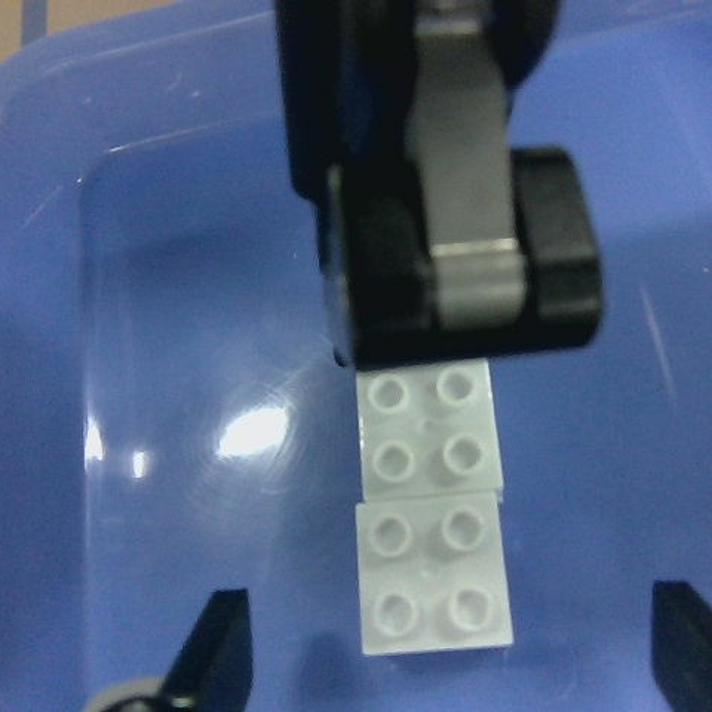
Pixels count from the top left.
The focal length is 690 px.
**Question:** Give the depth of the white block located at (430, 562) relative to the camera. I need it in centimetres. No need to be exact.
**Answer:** 15

